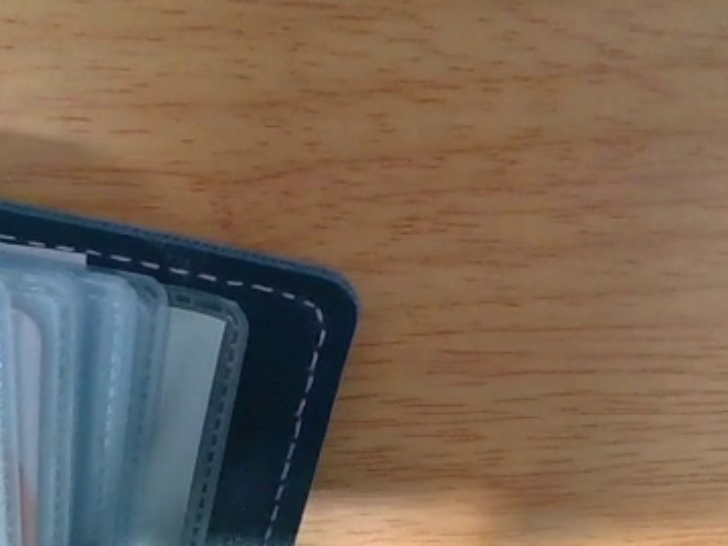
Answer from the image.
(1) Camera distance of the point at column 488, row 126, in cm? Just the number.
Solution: 8.3
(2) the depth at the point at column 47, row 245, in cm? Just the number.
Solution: 7.8
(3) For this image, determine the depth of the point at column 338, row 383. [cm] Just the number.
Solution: 9.1
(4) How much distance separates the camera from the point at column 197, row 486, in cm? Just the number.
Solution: 9.0
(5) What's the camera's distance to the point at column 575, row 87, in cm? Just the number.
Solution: 8.2
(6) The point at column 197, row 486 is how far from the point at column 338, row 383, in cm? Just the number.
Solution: 2.0
